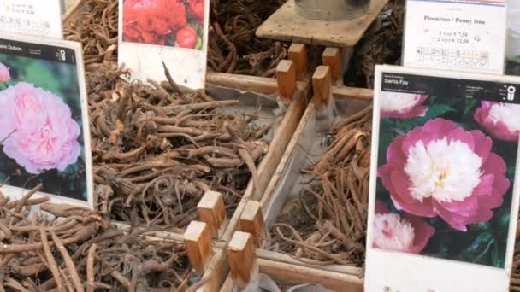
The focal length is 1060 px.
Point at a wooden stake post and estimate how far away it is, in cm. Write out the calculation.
Position in the image: (242, 259)
Edge pixels: (240, 231), (245, 287)
Apparent size = √((245 - 240)² + (287 - 231)²) = 56 px
Actual size ≈ 7.5 cm
Depth = focal length × actual size / apparent size = 1060 × 7.5 / 56 = 142.0 cm
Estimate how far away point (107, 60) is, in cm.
197.1
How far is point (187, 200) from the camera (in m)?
1.591
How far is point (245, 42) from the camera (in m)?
2.091
